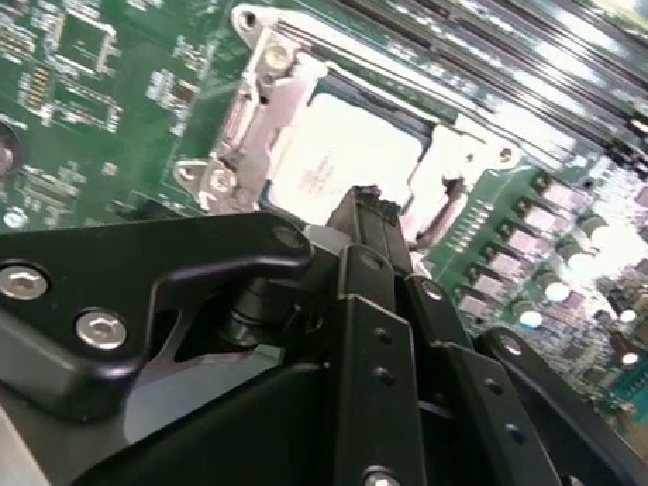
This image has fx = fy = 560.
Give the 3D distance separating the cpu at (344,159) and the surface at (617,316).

Estimated: 12.8 cm.

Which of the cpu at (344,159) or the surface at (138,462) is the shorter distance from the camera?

The surface at (138,462), by the look of it.

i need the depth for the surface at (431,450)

8.6 cm from the camera.

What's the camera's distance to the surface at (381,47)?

Looks like 17.2 cm.

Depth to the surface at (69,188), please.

Depth: 20.1 cm.

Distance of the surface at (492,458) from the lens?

Roughly 7.8 cm.

